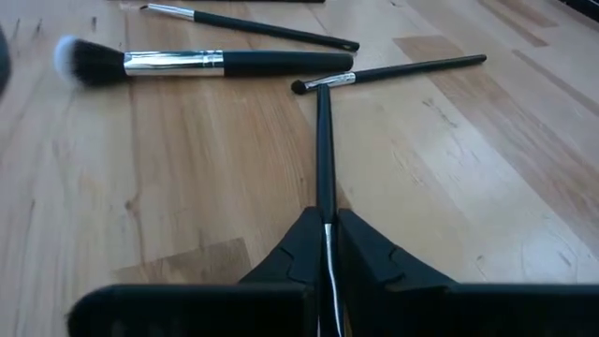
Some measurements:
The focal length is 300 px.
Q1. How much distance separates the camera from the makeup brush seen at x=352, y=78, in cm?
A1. The depth is 14.9 cm.

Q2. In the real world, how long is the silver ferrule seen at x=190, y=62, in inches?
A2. It's 1.6 in long.

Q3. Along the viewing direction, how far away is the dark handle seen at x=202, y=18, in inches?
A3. It's about 6.5 in away.

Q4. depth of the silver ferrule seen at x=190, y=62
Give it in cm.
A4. 13.2 cm, roughly.

